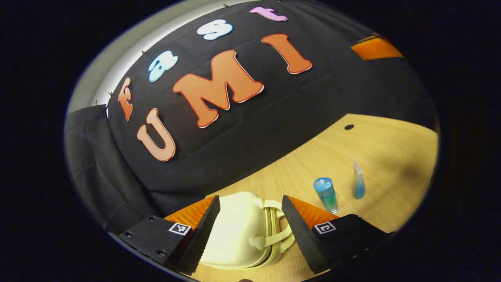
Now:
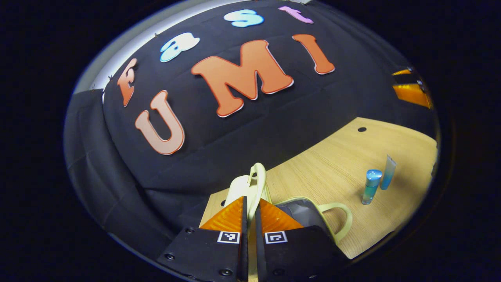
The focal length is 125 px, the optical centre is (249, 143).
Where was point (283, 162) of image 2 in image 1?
[268, 165]
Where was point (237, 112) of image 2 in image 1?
[214, 122]
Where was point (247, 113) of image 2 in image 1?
[224, 122]
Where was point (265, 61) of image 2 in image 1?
[234, 71]
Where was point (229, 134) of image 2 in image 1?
[211, 142]
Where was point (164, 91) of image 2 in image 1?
[154, 109]
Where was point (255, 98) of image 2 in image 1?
[228, 108]
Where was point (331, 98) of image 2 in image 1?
[311, 97]
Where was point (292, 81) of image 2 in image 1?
[262, 87]
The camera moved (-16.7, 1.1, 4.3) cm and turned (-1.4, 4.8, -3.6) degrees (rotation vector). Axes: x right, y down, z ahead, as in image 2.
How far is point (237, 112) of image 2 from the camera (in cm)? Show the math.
Match in image 1: (214, 122)
Lens distortion: too large to triangulate
Depth by eye ~ 56.6 cm
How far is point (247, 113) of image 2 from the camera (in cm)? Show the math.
Match in image 1: (224, 122)
Lens distortion: small
Without the rotation = (224, 122) rotated by (1.4, -4.8, 3.6) degrees = (214, 116)
Disparity in x = 214 - 247 = -33 px
Pixels from centre = 214 - 249 = -35 px
Depth = (focal length * move right - pixels from centre * move ahead) / disparity = (125 * (-16.7) - (-35) * 4.3) / (-33) = (-2087.5 - (-150.5)) / (-33) = -1937 / (-33) = 58.7 cm
